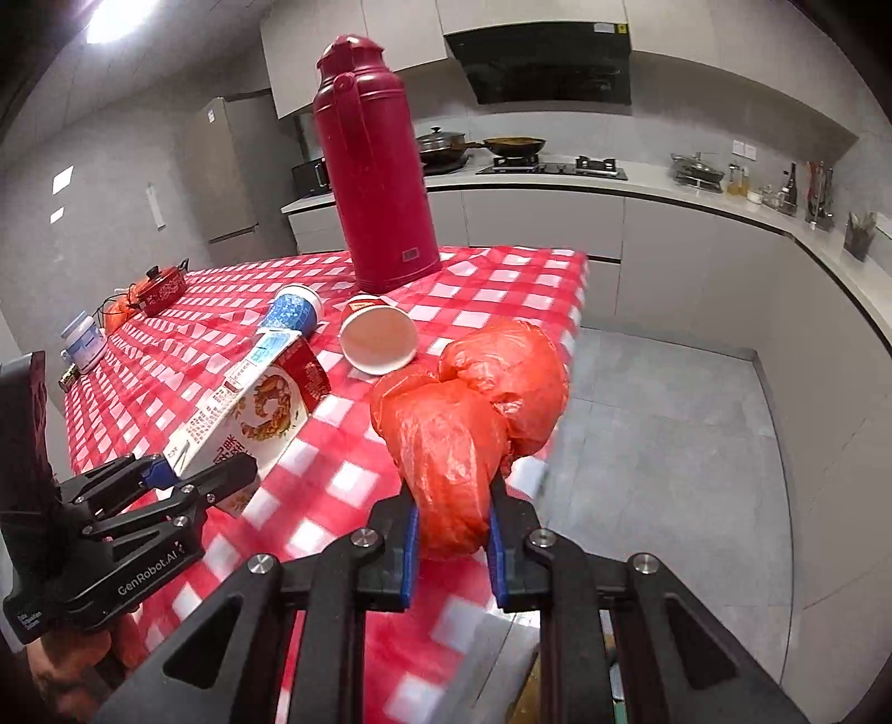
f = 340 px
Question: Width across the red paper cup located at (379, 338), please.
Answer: 7.4 cm

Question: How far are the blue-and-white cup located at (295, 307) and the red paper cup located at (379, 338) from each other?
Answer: 14.0 cm

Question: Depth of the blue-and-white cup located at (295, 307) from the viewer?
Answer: 36.9 cm

